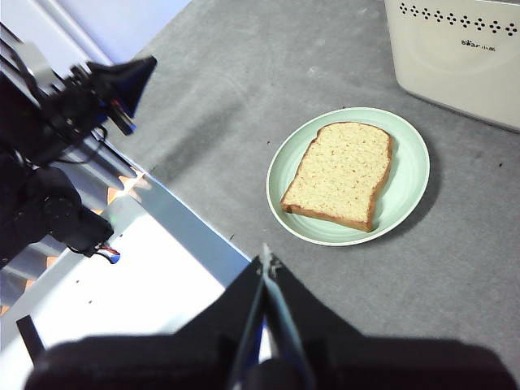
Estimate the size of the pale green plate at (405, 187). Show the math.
Real size ≈ 19.5 cm
Edge pixels: (268, 203), (426, 150)
Size in pixels = sqrt((426 - 268)^2 + (203 - 150)^2) = 167 px
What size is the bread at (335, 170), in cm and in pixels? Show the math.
Real size ≈ 10.9 cm
Edge pixels: (301, 160), (383, 184)
Size in pixels = sqrt((383 - 301)^2 + (184 - 160)^2) = 85 px
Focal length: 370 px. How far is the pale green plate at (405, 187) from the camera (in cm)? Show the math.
Distance = focal length * real size / size in pixels = 370 * 19.5 / 167 = 43.2 cm
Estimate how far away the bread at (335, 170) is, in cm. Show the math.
Distance = focal length * real size / size in pixels = 370 * 10.9 / 85 = 47.4 cm
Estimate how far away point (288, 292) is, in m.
0.099
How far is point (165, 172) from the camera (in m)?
0.600
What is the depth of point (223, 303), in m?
0.093
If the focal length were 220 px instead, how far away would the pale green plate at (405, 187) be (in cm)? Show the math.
Distance = focal length * real size / size in pixels = 220 * 19.5 / 167 = 25.7 cm
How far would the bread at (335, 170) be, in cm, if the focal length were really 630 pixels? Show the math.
Distance = focal length * real size / size in pixels = 630 * 10.9 / 85 = 80.8 cm
